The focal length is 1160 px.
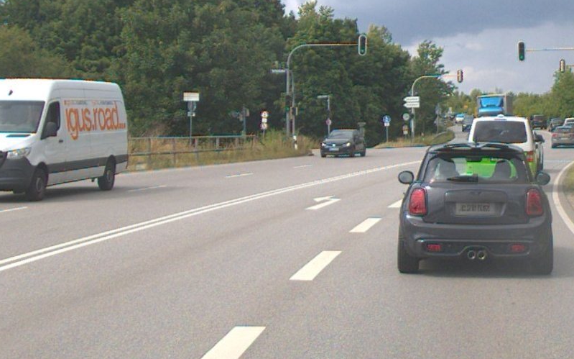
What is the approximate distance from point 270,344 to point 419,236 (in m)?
3.87

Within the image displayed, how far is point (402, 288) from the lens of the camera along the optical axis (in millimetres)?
11621

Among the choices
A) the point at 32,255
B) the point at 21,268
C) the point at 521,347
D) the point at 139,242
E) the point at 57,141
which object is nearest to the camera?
the point at 521,347

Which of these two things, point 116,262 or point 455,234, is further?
point 116,262

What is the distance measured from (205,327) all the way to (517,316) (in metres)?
2.63

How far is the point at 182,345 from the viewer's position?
8.63m

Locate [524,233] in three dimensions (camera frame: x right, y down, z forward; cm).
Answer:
(248, 55, 1201)

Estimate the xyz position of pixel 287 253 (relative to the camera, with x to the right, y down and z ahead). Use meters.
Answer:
(0.02, 0.90, 15.08)

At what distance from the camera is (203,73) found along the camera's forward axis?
65.9 m

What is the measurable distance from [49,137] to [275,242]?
37.0 feet

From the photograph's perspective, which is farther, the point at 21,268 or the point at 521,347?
the point at 21,268

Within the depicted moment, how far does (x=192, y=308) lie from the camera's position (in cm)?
1038

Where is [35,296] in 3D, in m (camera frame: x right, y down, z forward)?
(-2.34, 1.05, 11.34)

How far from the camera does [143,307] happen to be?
10604 mm

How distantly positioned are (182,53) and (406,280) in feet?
171

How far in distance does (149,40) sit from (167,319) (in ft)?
180

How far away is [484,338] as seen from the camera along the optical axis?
347 inches

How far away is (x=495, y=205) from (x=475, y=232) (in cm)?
35

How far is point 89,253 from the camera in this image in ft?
49.8

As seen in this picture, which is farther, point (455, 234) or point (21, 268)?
point (21, 268)

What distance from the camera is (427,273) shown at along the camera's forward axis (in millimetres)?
12820

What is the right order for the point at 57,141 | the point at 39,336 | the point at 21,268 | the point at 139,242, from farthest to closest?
1. the point at 57,141
2. the point at 139,242
3. the point at 21,268
4. the point at 39,336

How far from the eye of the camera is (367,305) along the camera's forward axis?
34.6ft
